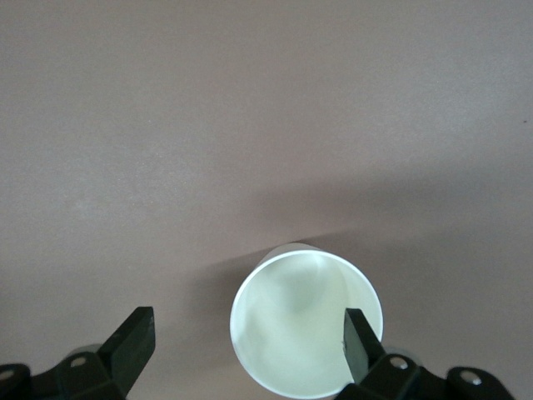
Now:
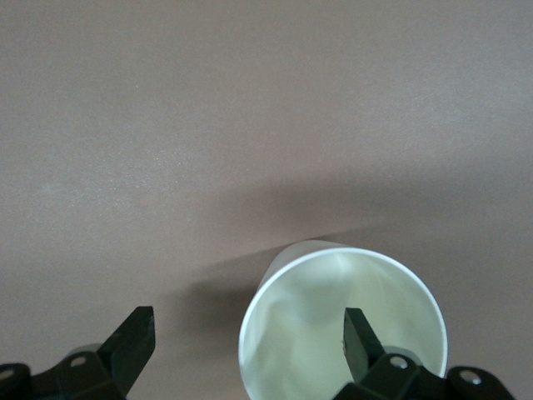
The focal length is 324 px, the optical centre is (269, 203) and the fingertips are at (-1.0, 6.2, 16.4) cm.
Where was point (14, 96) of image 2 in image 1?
[53, 132]
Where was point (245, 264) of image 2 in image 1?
[240, 263]
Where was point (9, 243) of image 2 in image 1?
[51, 249]
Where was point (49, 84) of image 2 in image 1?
[80, 121]
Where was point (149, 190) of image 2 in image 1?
[161, 204]
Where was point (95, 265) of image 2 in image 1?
[119, 266]
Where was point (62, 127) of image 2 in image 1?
[91, 155]
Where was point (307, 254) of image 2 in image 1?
[285, 253]
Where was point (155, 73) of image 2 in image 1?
[164, 109]
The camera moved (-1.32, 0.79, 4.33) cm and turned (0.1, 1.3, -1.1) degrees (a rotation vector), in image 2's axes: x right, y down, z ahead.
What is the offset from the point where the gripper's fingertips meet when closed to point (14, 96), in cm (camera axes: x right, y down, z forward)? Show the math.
Match in image 1: (53, 132)
Lens distortion: small
With the camera's turn undone = (53, 132) rotated by (-0.1, -1.3, 1.1) degrees = (44, 127)
Shift in y = 127 - 96 = 31 px
Pixels from centre = 127 - 203 = -76 px
Depth = (focal length * move down - pixels from centre * move ahead) / shift = (324 * 0.79 - (-76) * 4.33) / 31 = (255.96 - (-329.08)) / 31 = 585.04 / 31 = 18.9 cm
Right of the camera = (x - centre x) * depth / focal length = (14 - 269) * 18.9 / 324 = -14.9 cm
Down from the camera = (y - centre y) * depth / focal length = (96 - 203) * 18.9 / 324 = -6.2 cm
From the fingertips = (right, down, depth) - fingertips = (-14.9, -6.2, 18.9) - (-1.0, 6.2, 16.4) = (-13.9, -12.4, 2.5) cm
Between the fingers? no
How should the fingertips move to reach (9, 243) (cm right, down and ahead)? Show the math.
Match in image 1: (51, 249)
Lens distortion: small
With the camera's turn undone = (51, 249) rotated by (-0.1, -1.3, 1.1) degrees = (39, 246)
Shift in x = 39 - 9 = 30 px
Pixels from centre = 39 - 269 = -230 px
Depth = (focal length * move right - pixels from centre * move ahead) / shift = (324 * (-1.32) - (-230) * 4.33) / 30 = (-427.68 - (-995.9)) / 30 = 568.22 / 30 = 18.9 cm
Right of the camera = (x - centre x) * depth / focal length = (9 - 269) * 18.9 / 324 = -15.2 cm
Down from the camera = (y - centre y) * depth / focal length = (243 - 203) * 18.9 / 324 = 2.3 cm
From the fingertips = (right, down, depth) - fingertips = (-15.2, 2.3, 18.9) - (-1.0, 6.2, 16.4) = (-14.2, -3.9, 2.5) cm
Between the fingers? no
